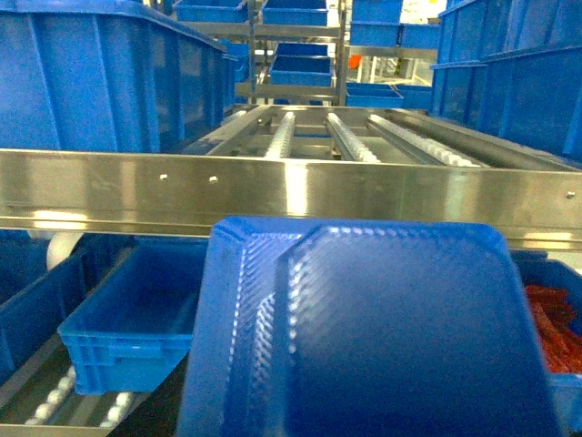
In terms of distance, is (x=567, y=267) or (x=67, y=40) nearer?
(x=67, y=40)

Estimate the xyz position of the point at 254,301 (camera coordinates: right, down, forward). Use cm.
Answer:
(-0.8, 1.3, 6.5)

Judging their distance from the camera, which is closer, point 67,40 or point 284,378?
point 284,378

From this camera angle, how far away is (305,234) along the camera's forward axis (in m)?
0.070

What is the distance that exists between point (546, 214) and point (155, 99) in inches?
19.16

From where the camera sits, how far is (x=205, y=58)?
2.161ft

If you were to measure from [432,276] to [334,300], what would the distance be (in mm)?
18

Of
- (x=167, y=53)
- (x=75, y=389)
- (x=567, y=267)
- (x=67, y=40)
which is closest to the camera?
(x=67, y=40)

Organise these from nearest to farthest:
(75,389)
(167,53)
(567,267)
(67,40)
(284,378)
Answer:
(284,378) < (67,40) < (167,53) < (75,389) < (567,267)

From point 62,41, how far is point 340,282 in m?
0.437

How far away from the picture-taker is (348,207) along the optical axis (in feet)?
1.389

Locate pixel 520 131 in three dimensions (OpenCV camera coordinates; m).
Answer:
(0.406, -0.178, 0.675)

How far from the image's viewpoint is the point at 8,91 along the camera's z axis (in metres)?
0.385

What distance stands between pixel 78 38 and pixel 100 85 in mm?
45

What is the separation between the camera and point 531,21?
0.763m

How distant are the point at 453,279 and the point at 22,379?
100.2cm

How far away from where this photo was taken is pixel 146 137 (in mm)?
433

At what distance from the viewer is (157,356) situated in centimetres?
70.5

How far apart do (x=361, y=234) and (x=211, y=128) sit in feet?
2.328

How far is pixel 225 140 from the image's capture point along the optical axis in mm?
524

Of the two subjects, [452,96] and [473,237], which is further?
[452,96]

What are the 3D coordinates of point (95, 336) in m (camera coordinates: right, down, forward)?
(-0.389, 0.207, 0.698)

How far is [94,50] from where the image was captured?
372 millimetres
